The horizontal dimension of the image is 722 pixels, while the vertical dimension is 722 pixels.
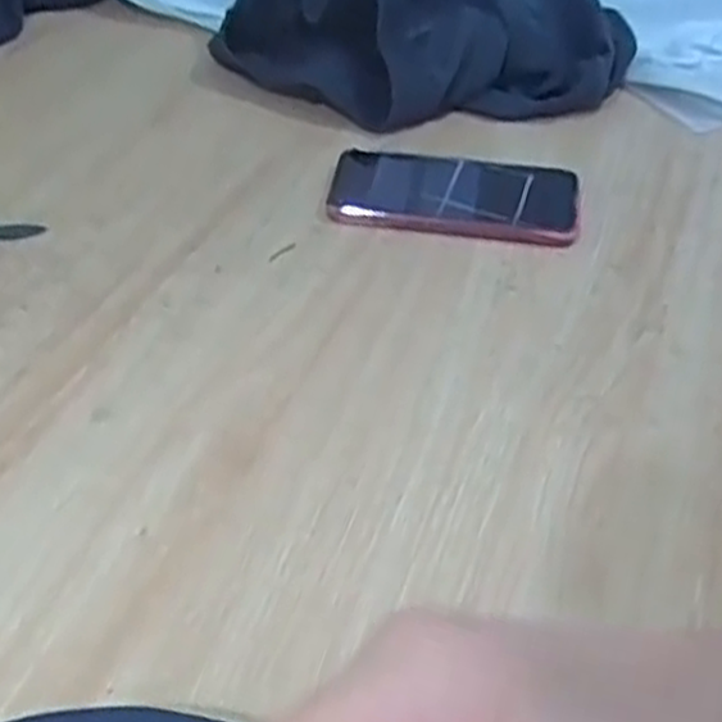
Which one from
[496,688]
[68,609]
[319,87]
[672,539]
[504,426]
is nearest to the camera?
[496,688]

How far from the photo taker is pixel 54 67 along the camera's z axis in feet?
2.598

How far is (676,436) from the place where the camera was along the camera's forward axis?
511 millimetres

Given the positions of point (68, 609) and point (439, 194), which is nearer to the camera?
point (68, 609)

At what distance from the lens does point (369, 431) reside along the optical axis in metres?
0.503

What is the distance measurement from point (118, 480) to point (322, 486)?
0.096 meters

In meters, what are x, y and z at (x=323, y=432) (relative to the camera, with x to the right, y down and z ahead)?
(-0.018, 0.036, 0.502)

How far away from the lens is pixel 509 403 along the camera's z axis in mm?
530

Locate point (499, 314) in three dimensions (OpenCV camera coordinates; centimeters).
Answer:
(8.0, -2.7, 58.0)

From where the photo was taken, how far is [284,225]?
643mm

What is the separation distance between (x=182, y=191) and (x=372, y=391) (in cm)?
22.3

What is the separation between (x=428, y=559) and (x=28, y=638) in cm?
17.2

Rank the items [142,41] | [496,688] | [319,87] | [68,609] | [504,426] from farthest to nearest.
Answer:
[142,41] → [319,87] → [504,426] → [68,609] → [496,688]

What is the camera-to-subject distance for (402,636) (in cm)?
20.3

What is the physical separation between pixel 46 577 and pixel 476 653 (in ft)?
0.943

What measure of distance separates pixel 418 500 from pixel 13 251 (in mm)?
301

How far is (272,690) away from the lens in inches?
15.68

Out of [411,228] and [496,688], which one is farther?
[411,228]

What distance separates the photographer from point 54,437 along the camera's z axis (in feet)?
1.621

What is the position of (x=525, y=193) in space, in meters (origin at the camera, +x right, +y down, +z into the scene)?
(0.112, -0.114, 0.683)

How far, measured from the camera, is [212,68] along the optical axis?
79.3cm

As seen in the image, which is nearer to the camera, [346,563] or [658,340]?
[346,563]

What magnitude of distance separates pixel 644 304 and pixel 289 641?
310 mm
